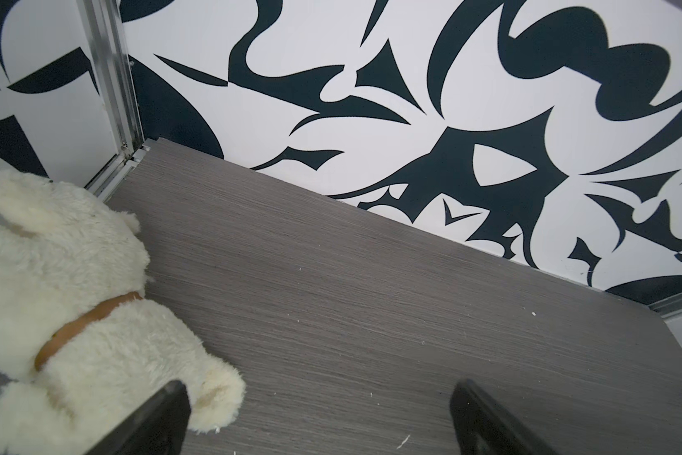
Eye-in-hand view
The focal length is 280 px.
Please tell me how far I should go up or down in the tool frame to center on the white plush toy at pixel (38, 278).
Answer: Move 1.0 inches down.
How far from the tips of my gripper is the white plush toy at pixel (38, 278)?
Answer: The gap is 9.0 inches.
